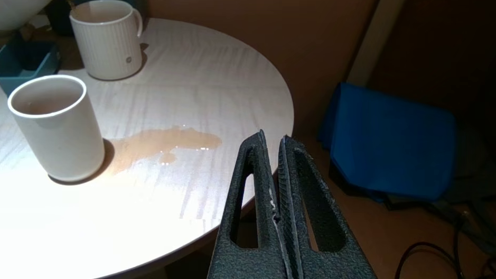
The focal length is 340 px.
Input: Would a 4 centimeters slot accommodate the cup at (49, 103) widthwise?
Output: No
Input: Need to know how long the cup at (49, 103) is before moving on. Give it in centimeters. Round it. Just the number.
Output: 12
